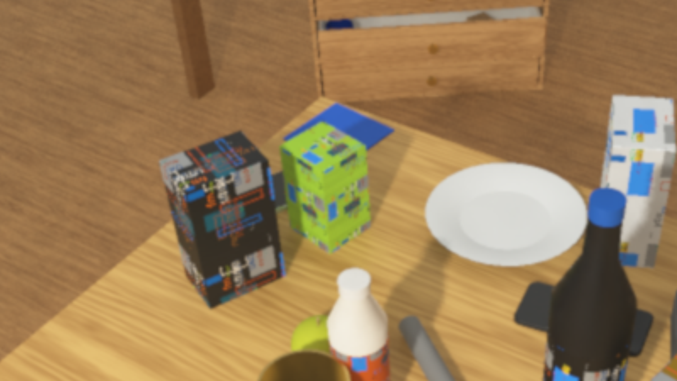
From where this photo was taken, how far away is the bottle at (361,349) in feet? Just the number. 3.2
how far between the bottle at (361,349) and the box at (640,171)
Measure in feet. Just the number. 1.2
Compute the depth of the spot at (278,293) in camera coordinates. Measure in feet. Just the number. 4.0
In this picture, how far from the camera is the box at (640,171) in feet? Just the number. 3.7
In this picture, how far from the camera is the spot at (325,214) in feet? Just the number. 4.0
Give the depth of the spot at (356,90) relative to the camera. Measure in feet. Just the number. 9.4
Please compute the straight-line distance between the spot at (637,278) and the spot at (325,214). Measure in feet. Just the number. 1.2
Does the spot at (285,300) appear closer to the camera than the spot at (569,132) in this picture? Yes
